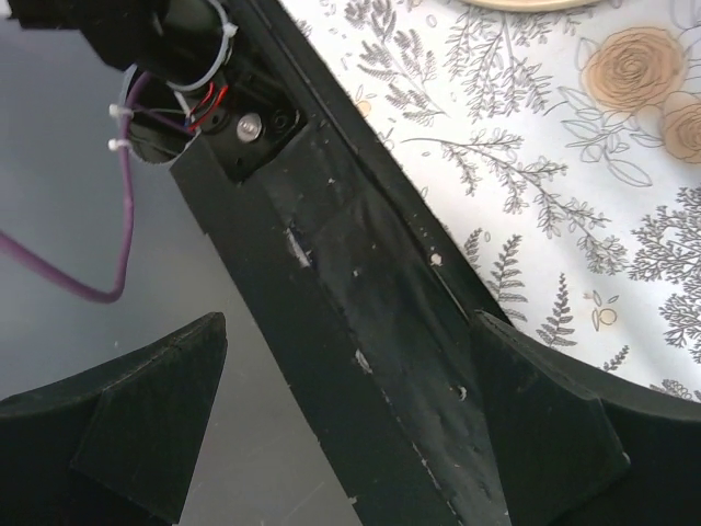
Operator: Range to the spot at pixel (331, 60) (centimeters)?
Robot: Roughly 27 cm from the viewpoint.
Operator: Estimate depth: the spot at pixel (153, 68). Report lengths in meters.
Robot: Maybe 0.27 m.
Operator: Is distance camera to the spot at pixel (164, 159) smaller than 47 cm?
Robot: yes
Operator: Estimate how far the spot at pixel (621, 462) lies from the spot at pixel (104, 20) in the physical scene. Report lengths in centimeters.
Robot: Roughly 28 cm.
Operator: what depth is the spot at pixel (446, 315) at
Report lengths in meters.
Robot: Estimated at 0.24 m.
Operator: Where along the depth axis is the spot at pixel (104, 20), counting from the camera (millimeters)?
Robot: The depth is 220 mm.
